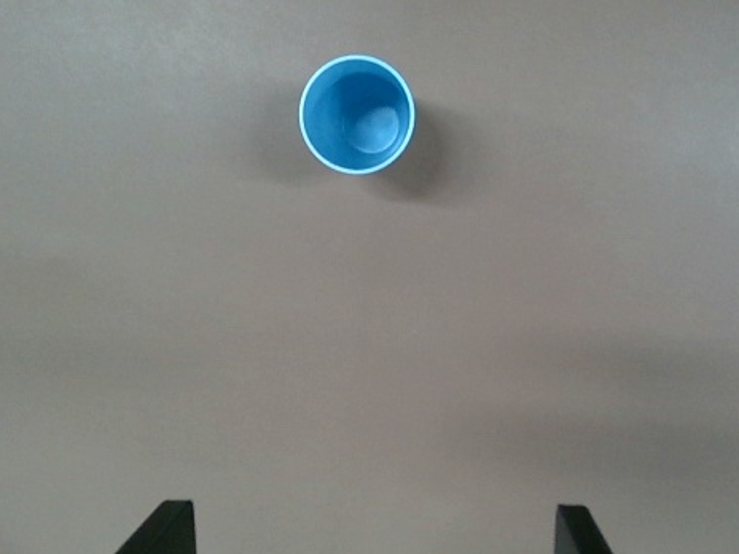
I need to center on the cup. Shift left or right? Left
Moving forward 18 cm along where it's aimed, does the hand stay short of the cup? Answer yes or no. Yes
